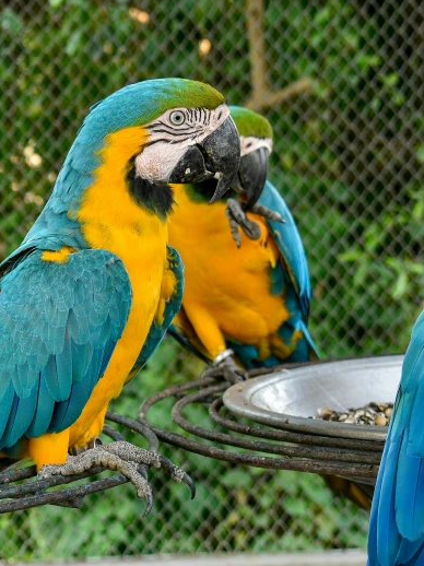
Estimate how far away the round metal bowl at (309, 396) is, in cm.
229.1
